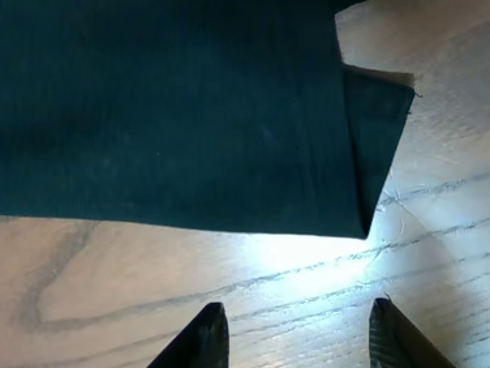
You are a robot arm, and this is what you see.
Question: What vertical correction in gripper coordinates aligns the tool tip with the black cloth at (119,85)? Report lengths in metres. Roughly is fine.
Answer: For the arm to point straight at the black cloth at (119,85), its up/down shift in gripper coordinates is 0.04 metres up.

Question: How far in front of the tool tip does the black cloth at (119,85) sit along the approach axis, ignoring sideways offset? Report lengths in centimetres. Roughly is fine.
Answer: Around 8 centimetres forward.

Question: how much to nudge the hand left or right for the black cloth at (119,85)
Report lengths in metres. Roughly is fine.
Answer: Roughly 0.06 metres to the left for the black cloth at (119,85).

